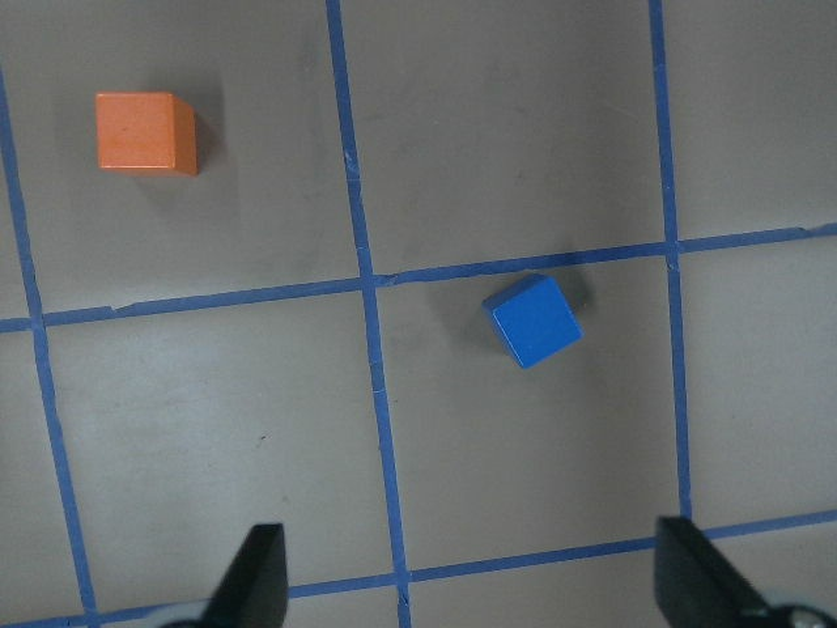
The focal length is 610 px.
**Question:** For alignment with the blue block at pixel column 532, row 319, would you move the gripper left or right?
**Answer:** Confirmed: right.

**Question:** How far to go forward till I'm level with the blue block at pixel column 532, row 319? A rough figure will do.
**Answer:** Approximately 27 cm.

